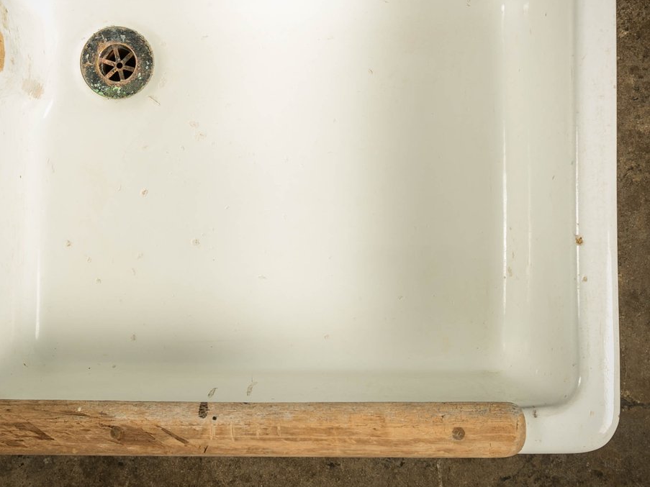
the metal drain strainer near 116,62 z distance from camera: 74.7 centimetres.
camera-to-surface at 107,247 distance: 73.8 centimetres.
the surface at 461,110 z-depth: 74.4 centimetres.
lens-to-surface at 240,64 distance: 74.8 centimetres.
